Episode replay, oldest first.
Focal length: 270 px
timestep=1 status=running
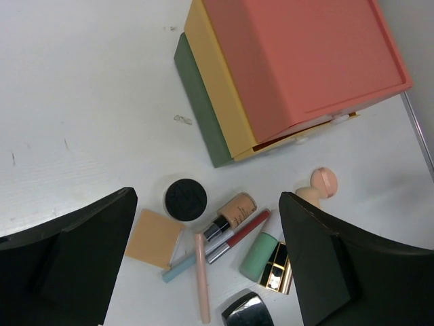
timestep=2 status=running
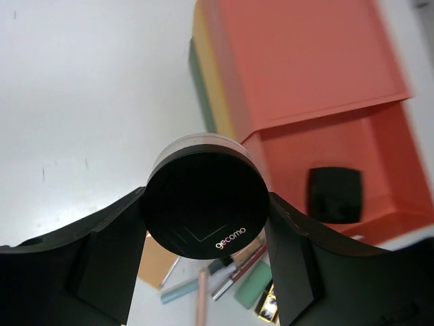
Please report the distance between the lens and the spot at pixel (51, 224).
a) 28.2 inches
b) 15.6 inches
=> b) 15.6 inches
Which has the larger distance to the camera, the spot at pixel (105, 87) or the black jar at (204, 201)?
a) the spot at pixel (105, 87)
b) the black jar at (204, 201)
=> a) the spot at pixel (105, 87)
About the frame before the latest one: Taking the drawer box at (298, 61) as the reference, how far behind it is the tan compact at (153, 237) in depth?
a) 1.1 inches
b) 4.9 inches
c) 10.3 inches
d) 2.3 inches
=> b) 4.9 inches
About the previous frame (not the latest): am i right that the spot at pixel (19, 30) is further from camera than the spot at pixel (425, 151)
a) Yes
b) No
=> b) No
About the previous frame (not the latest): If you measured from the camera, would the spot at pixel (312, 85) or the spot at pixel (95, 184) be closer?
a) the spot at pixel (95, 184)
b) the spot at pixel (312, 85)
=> b) the spot at pixel (312, 85)
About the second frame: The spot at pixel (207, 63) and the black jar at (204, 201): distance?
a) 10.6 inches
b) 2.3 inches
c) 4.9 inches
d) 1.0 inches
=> a) 10.6 inches
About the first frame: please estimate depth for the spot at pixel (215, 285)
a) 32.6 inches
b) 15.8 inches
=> b) 15.8 inches
